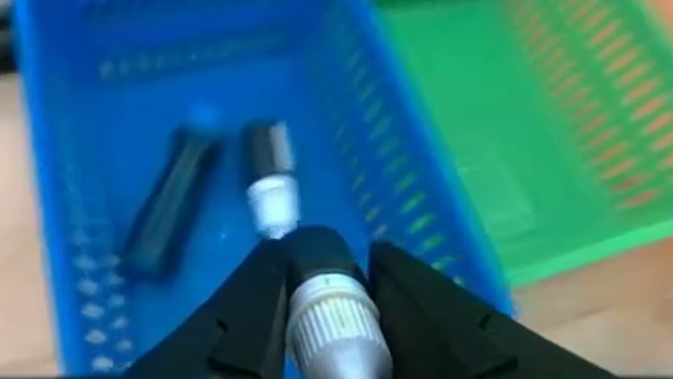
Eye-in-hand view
measured depth of the small grey-capped tube at (333, 343): 82 millimeters
nearer item, the spot at pixel (42, 364) vs the spot at pixel (515, 79): the spot at pixel (42, 364)
more remote of the spot at pixel (5, 172) and the spot at pixel (80, 209): the spot at pixel (5, 172)
the small grey-capped tube at (333, 343)–the spot at pixel (515, 79) distance: 207 millimeters
estimated depth of the blue basket at (79, 161): 170 millimeters
